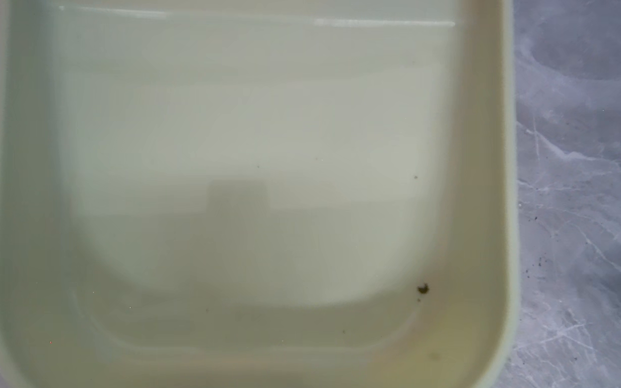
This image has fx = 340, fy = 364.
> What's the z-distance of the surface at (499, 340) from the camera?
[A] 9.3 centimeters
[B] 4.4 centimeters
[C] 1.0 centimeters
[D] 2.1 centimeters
A
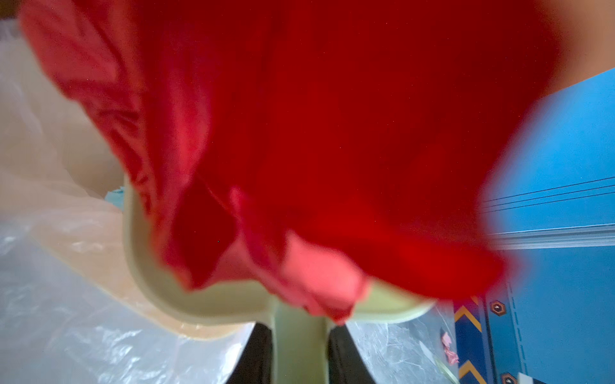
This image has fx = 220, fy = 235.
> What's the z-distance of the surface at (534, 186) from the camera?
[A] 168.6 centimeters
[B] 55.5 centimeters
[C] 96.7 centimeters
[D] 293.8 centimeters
B
